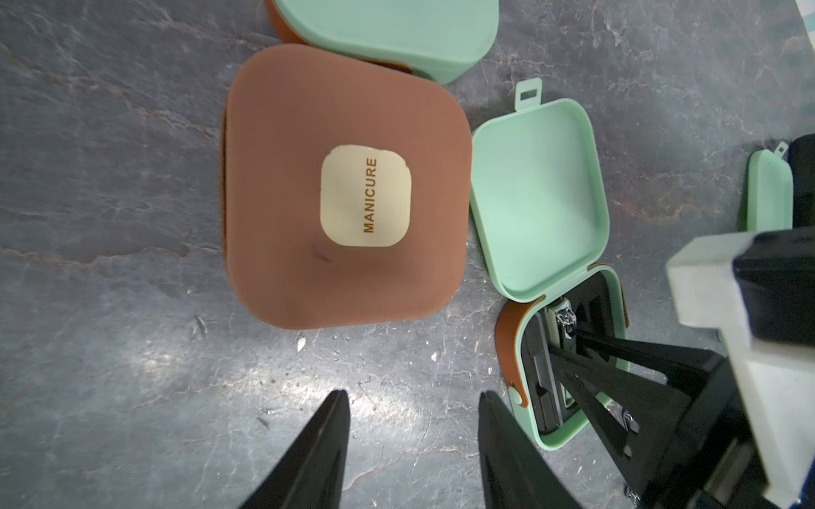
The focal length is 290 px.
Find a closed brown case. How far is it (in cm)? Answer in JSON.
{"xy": [344, 211], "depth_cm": 11.9}
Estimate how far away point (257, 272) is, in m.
0.11
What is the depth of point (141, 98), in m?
0.11
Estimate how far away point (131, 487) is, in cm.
12.1
